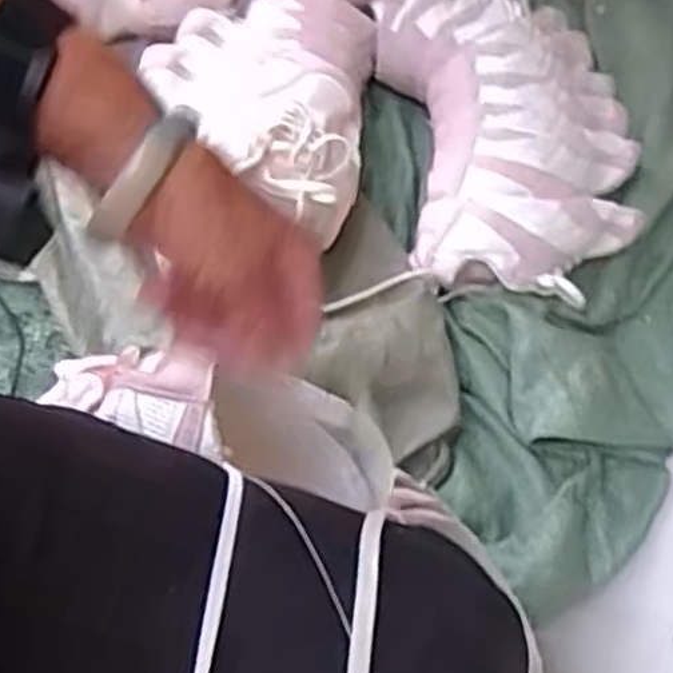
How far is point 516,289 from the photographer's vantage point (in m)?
0.82

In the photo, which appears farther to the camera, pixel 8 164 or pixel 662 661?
pixel 662 661

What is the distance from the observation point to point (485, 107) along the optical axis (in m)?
0.88

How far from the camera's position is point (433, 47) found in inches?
36.96

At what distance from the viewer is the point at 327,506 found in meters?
0.42

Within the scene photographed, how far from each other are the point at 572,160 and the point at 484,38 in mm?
163

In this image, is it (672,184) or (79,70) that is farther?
(672,184)

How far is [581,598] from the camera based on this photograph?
2.394 feet

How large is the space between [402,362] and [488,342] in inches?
4.32

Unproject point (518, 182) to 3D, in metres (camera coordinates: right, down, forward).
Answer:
(0.166, -0.140, 0.830)

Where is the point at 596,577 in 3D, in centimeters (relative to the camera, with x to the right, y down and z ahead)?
(22.1, 20.5, 76.8)

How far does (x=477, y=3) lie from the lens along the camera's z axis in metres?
0.95

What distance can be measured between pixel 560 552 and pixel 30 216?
0.54m

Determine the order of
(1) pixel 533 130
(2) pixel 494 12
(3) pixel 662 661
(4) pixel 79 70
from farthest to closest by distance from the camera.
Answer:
(2) pixel 494 12, (1) pixel 533 130, (3) pixel 662 661, (4) pixel 79 70

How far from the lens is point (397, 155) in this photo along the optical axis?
0.99m

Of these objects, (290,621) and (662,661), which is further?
(662,661)

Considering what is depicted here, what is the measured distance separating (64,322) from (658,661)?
2.002 ft

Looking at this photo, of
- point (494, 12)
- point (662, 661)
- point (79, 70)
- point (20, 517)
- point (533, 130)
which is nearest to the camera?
point (79, 70)

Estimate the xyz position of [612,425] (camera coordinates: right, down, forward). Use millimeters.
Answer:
(245, 79, 802)

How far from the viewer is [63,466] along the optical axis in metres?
0.42

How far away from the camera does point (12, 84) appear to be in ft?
1.12

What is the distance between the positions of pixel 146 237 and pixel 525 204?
0.52 m

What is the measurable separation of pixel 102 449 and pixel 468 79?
0.60 m
